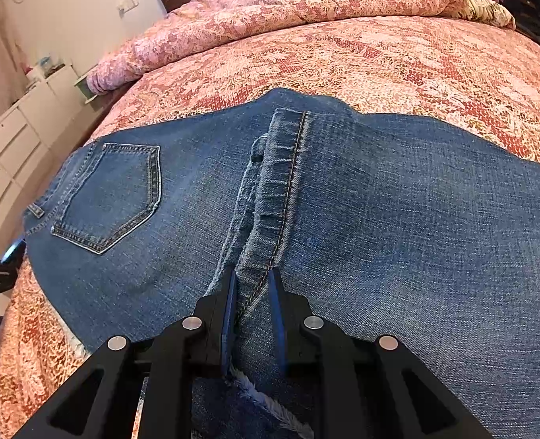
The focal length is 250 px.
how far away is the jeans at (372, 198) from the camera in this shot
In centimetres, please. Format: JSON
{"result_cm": 11.9}

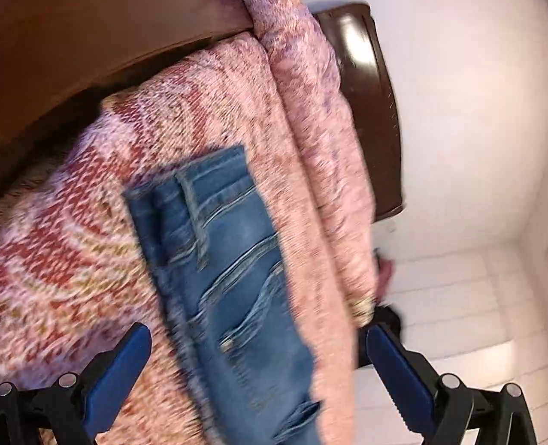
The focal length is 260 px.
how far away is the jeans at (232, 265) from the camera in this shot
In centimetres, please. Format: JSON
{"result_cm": 18.2}

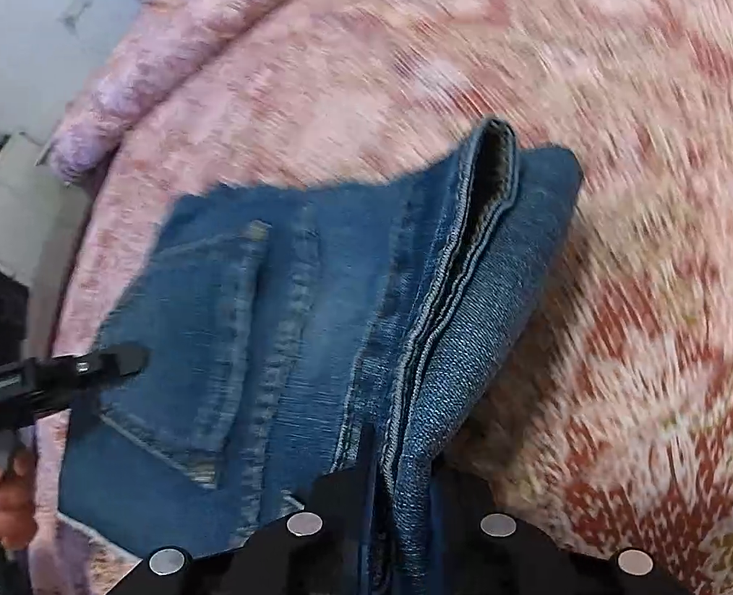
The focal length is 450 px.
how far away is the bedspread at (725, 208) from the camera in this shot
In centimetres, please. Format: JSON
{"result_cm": 13.1}

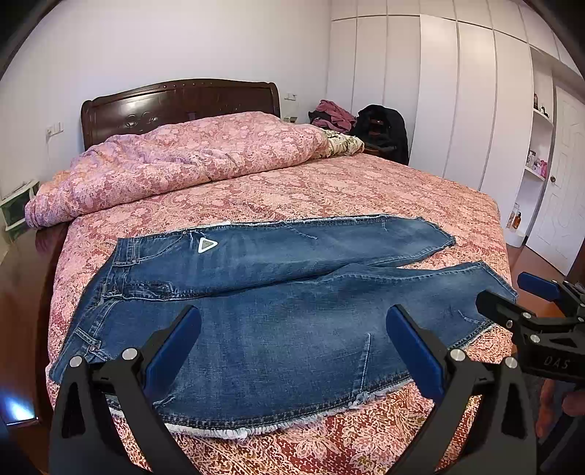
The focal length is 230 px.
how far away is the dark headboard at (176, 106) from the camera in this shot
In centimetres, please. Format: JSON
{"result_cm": 137.2}

